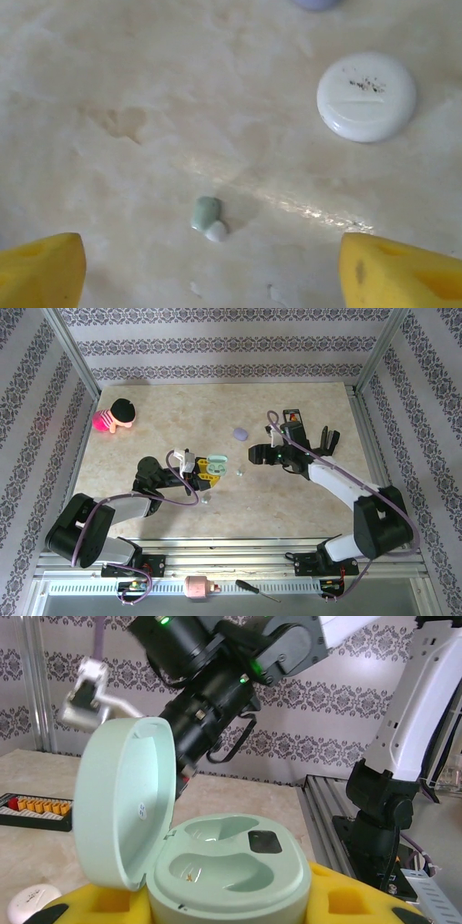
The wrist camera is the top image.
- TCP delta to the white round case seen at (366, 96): right: 0.080 m, up: 0.002 m, forward: 0.100 m
